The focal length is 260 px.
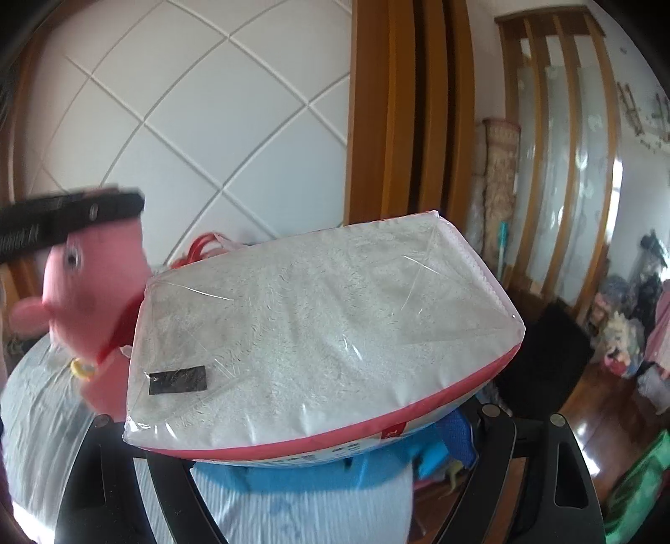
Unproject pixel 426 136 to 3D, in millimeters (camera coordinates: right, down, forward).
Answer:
(331, -513, 736)

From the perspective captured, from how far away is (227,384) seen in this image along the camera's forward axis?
63 mm

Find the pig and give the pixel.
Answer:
(96,268)

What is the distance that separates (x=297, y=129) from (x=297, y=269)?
857mm

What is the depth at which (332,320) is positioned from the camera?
7.5 cm

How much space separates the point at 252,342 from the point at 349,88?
2.960ft

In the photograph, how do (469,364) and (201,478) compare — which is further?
(201,478)

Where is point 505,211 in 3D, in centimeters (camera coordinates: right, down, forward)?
(76.9, -32.9, 90.9)

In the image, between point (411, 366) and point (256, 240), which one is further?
point (256, 240)

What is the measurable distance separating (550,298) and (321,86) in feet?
4.435

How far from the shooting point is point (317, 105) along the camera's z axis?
0.731 meters

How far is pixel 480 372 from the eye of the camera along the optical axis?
6.1cm

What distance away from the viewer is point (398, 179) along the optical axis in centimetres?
77.5

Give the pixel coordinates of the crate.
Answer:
(293, 473)

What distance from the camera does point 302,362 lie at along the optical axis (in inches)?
2.64

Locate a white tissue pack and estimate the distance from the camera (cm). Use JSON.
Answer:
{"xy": [318, 327], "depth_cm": 7.4}

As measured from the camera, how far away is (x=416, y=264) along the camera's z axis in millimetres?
87

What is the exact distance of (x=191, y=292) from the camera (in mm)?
87

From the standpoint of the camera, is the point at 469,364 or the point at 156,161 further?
the point at 156,161

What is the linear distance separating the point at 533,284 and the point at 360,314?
141.6 centimetres
